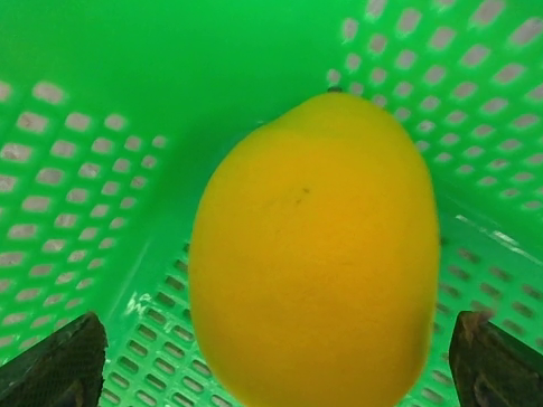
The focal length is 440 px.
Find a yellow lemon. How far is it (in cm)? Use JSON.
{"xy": [309, 266], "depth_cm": 9.4}
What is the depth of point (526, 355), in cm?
7.1
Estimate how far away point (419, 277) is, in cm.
10.0
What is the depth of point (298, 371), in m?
0.094
